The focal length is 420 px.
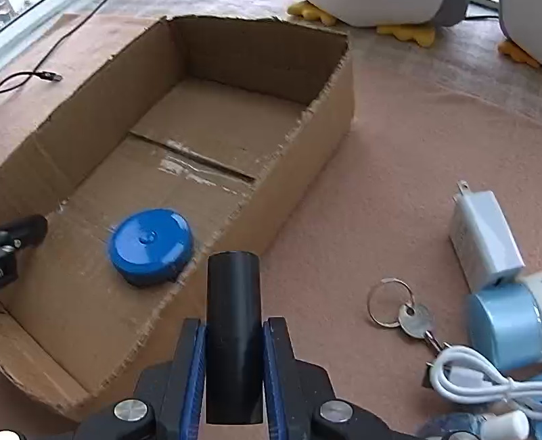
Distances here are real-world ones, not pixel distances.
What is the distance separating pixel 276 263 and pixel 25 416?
0.177 meters

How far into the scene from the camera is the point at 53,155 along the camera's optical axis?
265mm

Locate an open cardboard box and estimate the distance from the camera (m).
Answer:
[299,166], 0.220 m

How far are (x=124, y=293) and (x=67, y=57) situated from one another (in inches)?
13.66

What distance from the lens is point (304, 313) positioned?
0.217 m

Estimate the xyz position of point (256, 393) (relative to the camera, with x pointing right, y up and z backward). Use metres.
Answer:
(-0.003, -0.048, -0.110)

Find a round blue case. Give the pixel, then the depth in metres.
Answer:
[151, 247], 0.228 metres

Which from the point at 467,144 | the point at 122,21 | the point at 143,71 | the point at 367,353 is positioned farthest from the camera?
the point at 122,21

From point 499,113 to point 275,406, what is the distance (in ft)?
0.951

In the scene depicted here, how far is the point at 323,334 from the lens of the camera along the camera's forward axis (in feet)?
0.686

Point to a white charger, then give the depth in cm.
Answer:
(485, 237), 18.9 cm

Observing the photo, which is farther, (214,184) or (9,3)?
(9,3)

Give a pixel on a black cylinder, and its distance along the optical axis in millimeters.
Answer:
(233, 335), 113 millimeters

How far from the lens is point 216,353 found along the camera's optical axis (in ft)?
0.368

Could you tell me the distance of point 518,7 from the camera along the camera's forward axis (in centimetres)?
28.2

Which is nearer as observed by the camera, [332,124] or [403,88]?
[332,124]

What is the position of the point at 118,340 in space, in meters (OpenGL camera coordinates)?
(-0.083, -0.066, -0.212)

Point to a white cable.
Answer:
(488, 379)

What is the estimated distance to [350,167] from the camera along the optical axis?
0.881 ft

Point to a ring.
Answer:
(400, 308)

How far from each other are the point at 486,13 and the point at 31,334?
0.503 metres

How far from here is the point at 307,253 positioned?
0.237m

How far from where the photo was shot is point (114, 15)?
0.472 m
